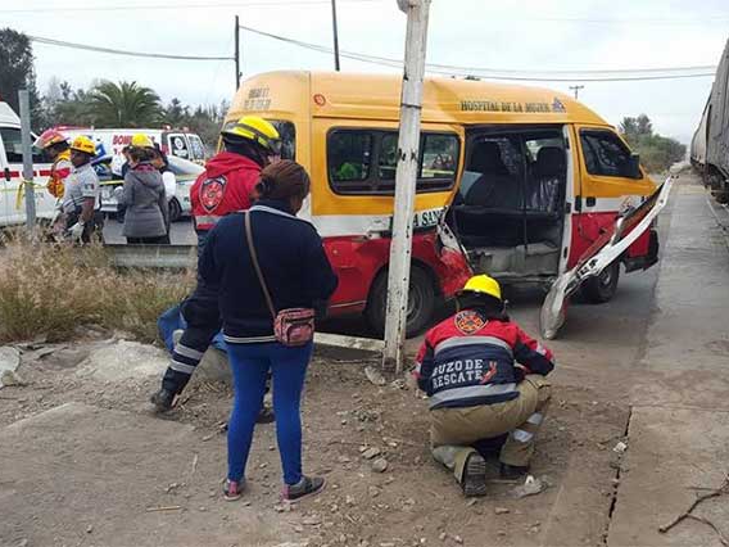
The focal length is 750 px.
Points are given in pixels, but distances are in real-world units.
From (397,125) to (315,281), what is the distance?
10.1ft

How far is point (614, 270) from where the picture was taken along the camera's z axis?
26.5 feet

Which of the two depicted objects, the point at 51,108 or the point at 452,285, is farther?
the point at 51,108

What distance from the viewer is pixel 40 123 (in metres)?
38.6

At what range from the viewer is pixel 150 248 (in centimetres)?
663

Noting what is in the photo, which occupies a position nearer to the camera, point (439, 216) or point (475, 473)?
point (475, 473)

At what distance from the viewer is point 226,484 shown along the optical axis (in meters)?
3.60

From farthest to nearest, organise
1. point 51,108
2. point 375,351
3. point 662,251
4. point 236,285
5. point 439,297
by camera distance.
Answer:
point 51,108, point 662,251, point 439,297, point 375,351, point 236,285

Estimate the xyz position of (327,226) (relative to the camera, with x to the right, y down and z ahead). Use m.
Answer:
(-0.28, -0.36, 5.81)

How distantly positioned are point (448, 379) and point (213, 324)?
61.3 inches

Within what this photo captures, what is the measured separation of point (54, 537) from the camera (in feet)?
10.6

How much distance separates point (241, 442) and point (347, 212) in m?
2.72

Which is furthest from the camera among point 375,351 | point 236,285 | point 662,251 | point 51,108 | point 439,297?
point 51,108

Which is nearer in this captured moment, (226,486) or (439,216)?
(226,486)

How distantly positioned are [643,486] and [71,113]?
42.6 metres

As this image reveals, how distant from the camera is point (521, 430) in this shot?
3.74 m

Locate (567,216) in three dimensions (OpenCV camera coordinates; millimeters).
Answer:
(1995, -560, 7262)

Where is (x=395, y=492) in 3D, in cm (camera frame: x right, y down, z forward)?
(15, 107, 365)

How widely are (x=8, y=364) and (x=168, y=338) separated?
1070mm

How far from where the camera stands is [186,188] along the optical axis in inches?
627

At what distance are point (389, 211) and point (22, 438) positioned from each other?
3166 millimetres

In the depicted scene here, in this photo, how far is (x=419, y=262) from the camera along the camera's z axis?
21.1ft

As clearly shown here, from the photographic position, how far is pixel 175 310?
522 centimetres
